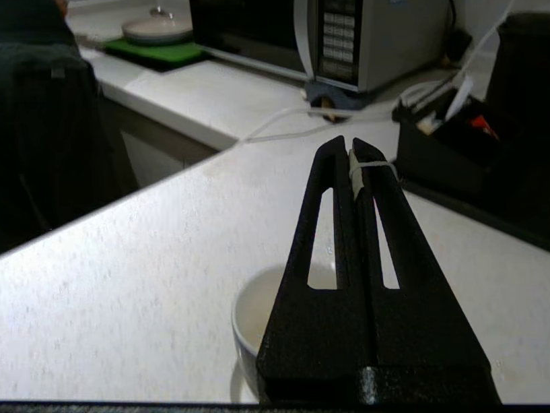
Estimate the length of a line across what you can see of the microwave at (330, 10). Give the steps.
Actual size ~ 56.3 cm
Endpoints: (190, 10), (447, 10)
Size in the image = 447 - 190 = 257 px
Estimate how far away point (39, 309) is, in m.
0.402
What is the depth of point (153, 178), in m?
1.024
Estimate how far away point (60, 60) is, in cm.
77.1
